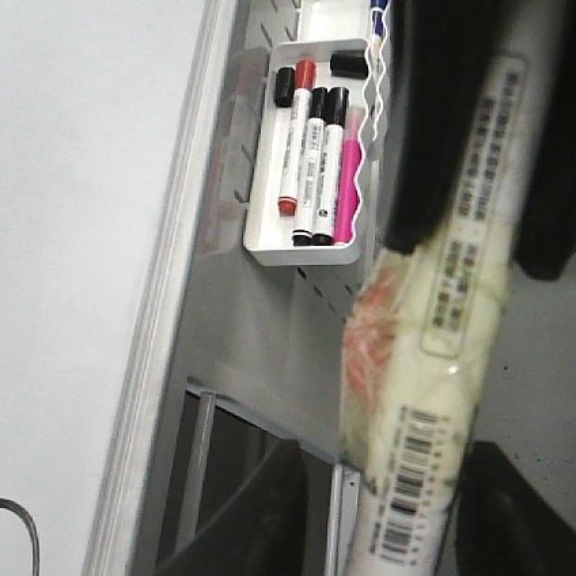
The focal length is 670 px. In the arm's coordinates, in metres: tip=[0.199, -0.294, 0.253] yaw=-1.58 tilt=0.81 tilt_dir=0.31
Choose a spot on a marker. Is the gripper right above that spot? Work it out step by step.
Marker: pixel (352, 174)
Spot straight below the gripper: (381, 489)
Offset right in the picture ≈ -0.111 m
Offset up in the picture ≈ 0.266 m
Picture right, in the arm's axes = (cos(yaw), sin(yaw)) = (cos(-1.58), sin(-1.58)) = (-0.009, -1.000)
Picture up, in the arm's axes = (-sin(yaw), cos(yaw)) = (1.000, -0.009)
Move = offset right × picture right + offset up × picture up = -0.111 × (-0.009, -1.000) + 0.266 × (1.000, -0.009) = (0.267, 0.109) m
Goal = tip + move = (0.199, -0.294) + (0.267, 0.109) = (0.466, -0.185) m
Length of the move = √(0.267² + 0.109²) = 0.288 m
Lined up (within 0.02 m)? 0.288 ≥ 0.02, so no
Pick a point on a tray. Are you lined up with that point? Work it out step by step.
Tray: pixel (309, 151)
Spot straight below the gripper: (381, 489)
Offset right in the picture ≈ -0.147 m
Offset up in the picture ≈ 0.290 m
Picture right, in the arm's axes = (cos(yaw), sin(yaw)) = (cos(-1.58), sin(-1.58)) = (-0.009, -1.000)
Picture up, in the arm's axes = (-sin(yaw), cos(yaw)) = (1.000, -0.009)
Move = offset right × picture right + offset up × picture up = -0.147 × (-0.009, -1.000) + 0.290 × (1.000, -0.009) = (0.291, 0.144) m
Goal = tip + move = (0.199, -0.294) + (0.291, 0.144) = (0.490, -0.150) m
Length of the move = √(0.291² + 0.144²) = 0.325 m
Lined up (within 0.02 m)? 0.325 ≥ 0.02, so no
